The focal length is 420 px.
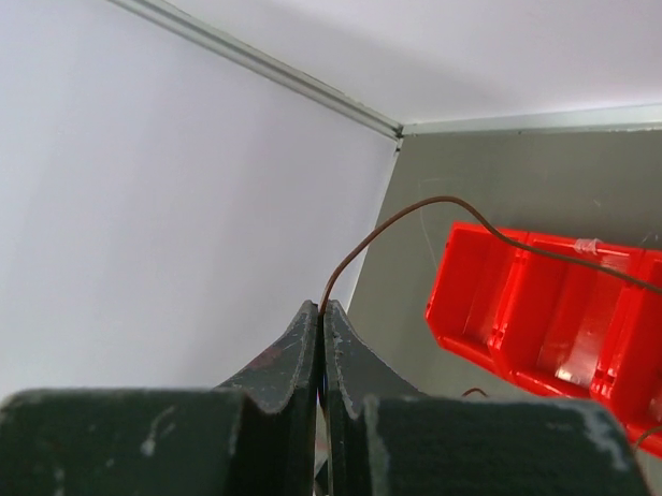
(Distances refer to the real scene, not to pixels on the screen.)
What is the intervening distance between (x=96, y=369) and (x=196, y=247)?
273 mm

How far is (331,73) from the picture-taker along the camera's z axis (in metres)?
0.744

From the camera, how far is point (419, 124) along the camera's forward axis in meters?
0.841

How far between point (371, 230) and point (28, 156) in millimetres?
604

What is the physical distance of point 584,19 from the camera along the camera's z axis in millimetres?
392

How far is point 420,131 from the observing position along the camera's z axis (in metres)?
0.833

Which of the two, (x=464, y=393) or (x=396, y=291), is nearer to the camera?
(x=464, y=393)

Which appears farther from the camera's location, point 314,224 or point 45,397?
point 314,224

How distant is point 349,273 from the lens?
90.3 centimetres

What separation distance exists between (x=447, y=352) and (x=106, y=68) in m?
0.684

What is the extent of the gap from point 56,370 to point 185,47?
0.584 meters

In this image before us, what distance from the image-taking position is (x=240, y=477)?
31 millimetres

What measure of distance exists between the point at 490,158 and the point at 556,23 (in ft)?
0.864

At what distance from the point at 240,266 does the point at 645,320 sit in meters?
0.644

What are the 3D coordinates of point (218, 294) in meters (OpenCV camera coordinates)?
(-0.216, 0.090, 0.813)

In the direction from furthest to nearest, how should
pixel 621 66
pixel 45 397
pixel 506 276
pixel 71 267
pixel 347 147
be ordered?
pixel 347 147 > pixel 71 267 > pixel 506 276 > pixel 621 66 > pixel 45 397

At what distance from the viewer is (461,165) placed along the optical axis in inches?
27.89

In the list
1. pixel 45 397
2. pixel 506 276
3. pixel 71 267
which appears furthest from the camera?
pixel 71 267

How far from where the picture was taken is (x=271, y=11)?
587 mm

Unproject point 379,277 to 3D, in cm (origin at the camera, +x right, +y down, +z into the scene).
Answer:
(9.5, 5.7, 81.6)

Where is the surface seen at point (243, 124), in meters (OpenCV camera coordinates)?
(-0.160, -0.227, 0.769)

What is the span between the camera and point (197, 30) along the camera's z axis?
2.269 feet
